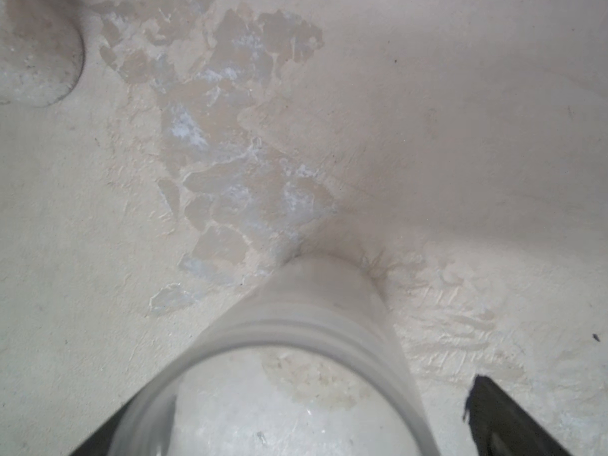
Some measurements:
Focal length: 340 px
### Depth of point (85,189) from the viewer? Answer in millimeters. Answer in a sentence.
Point (85,189) is at a depth of 199mm.

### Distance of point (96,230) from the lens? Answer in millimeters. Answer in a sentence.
Looking through the camera, point (96,230) is about 199mm away.

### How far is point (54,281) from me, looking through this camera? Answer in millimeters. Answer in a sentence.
Point (54,281) sits 202mm from the camera.

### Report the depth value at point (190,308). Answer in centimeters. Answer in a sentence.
The estimated depth of point (190,308) from the camera is 19.3cm.

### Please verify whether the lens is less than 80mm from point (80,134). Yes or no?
No

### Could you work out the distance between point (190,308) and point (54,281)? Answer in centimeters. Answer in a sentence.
The 3D distance between point (190,308) and point (54,281) comes to 8.1cm.

